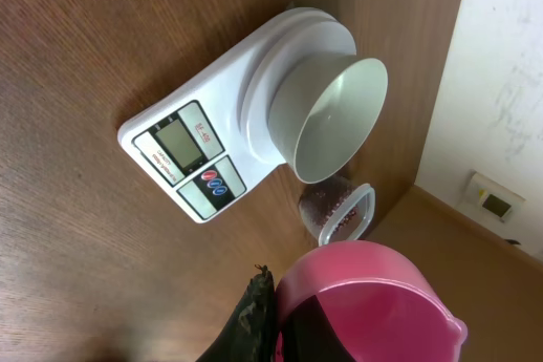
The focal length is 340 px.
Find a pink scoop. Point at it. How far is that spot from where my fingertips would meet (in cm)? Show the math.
Where the fingertips would meet: pixel (283, 294), depth ≈ 9.5 cm
Pink scoop: pixel (394, 324), depth ≈ 9.1 cm
Forward = object depth − fingertip depth = 9.1 − 9.5 = -0.4 cm
Right of the fingertips ≈ 3.0 cm
Down from the fingertips ≈ 0.7 cm
Straight-line distance = √(forward² + right² + down²) = √((-0.4)² + 3.0² + 0.7²) = 3.1 cm
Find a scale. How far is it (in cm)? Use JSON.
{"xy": [196, 141], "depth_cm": 27.5}
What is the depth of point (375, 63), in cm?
27.8
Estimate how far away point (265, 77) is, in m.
0.262
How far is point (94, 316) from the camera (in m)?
0.340
